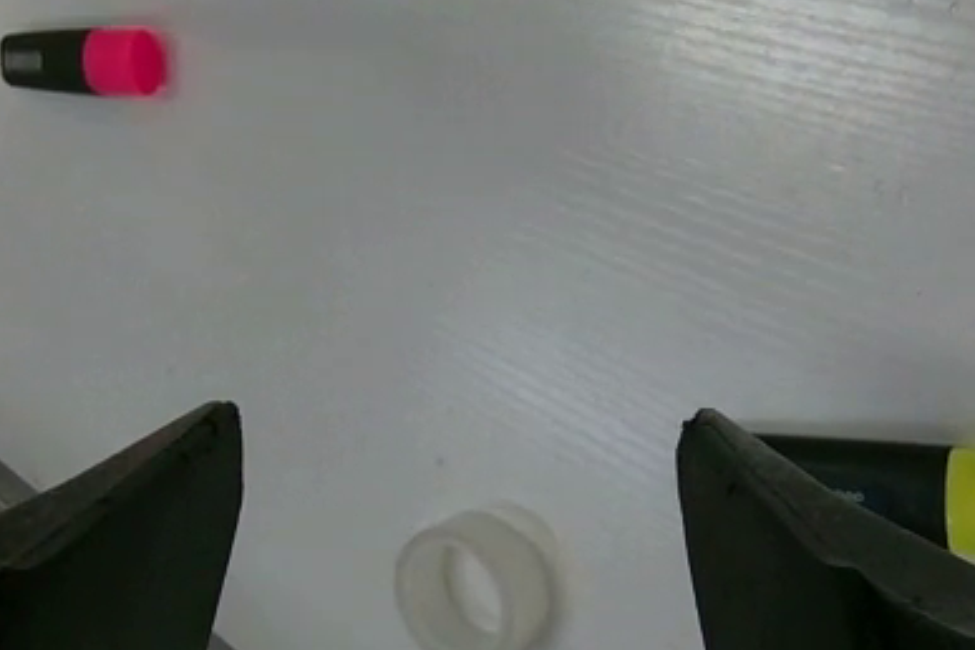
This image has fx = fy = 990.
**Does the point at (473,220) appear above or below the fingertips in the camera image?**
Above.

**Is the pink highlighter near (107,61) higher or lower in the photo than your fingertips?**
Higher.

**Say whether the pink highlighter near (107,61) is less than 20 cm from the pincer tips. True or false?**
False.

